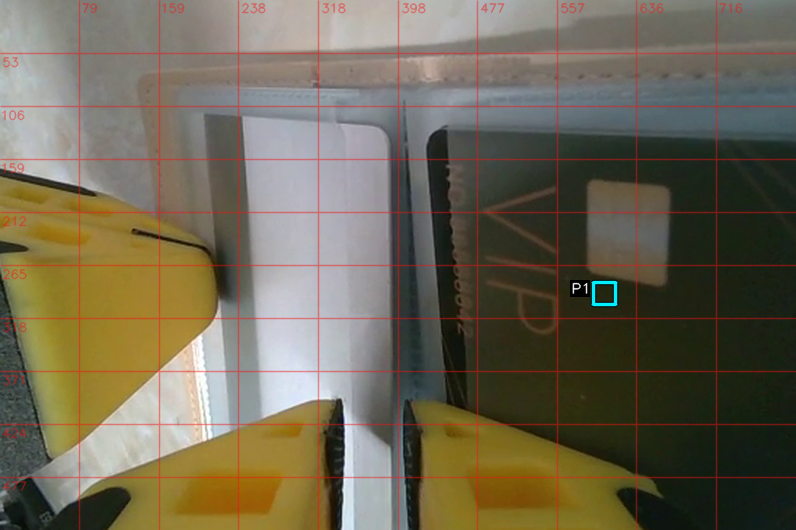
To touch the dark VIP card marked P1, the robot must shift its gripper 26 mm right, 36 mm up and 15 mm back.
